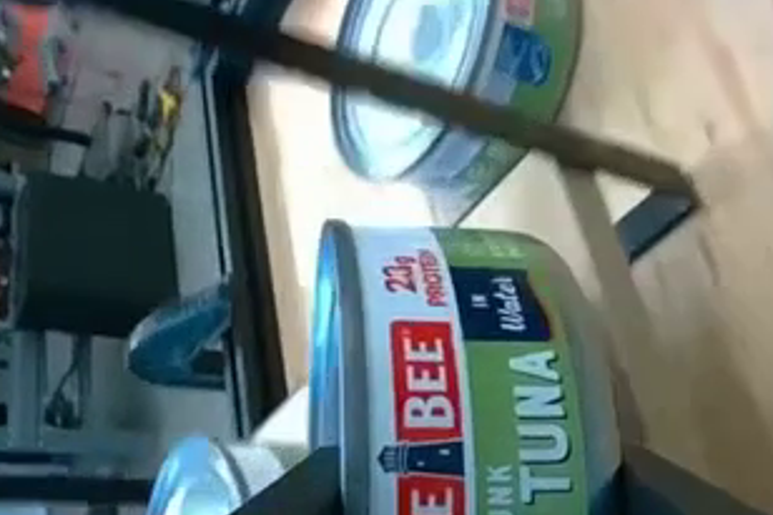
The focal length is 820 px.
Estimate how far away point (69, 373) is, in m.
3.500
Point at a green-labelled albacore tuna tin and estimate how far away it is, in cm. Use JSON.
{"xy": [463, 408], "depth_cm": 9.4}
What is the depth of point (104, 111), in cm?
388.5
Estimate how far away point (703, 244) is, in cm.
18.0
